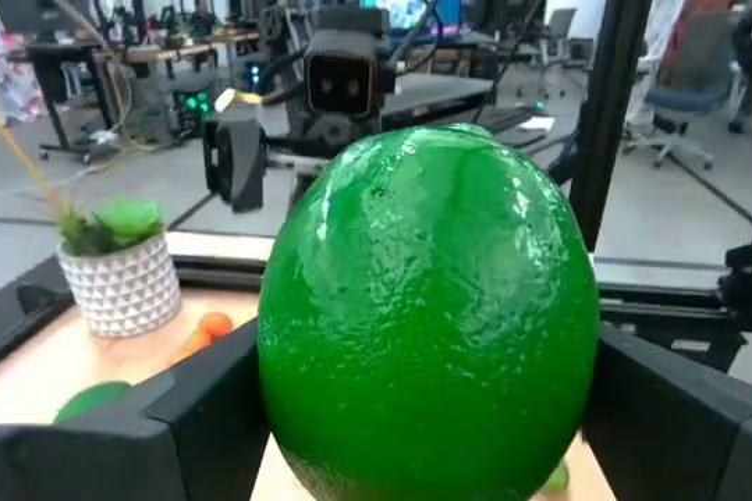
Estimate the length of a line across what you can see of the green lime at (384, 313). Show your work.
Physical size ≈ 6.0 cm
Edge pixels: (259, 313), (598, 313)
Apparent size = 598 - 259 = 339 px
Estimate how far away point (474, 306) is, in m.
0.068
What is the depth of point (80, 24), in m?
3.690
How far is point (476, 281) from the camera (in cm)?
6.9
